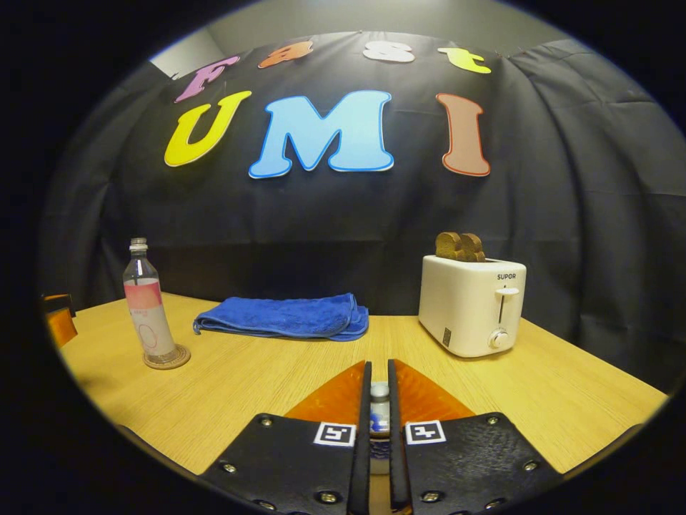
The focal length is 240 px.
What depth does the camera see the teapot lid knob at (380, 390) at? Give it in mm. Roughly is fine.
101mm

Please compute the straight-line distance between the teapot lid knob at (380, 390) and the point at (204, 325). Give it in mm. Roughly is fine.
433mm

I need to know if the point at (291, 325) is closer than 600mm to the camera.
Yes

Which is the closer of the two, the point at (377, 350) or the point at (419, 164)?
The point at (377, 350)

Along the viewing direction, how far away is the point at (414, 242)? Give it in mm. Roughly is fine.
495mm

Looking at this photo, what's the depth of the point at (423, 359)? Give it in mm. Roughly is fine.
297mm

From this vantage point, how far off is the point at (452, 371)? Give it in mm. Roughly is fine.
250mm

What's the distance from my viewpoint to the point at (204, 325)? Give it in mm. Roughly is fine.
392mm

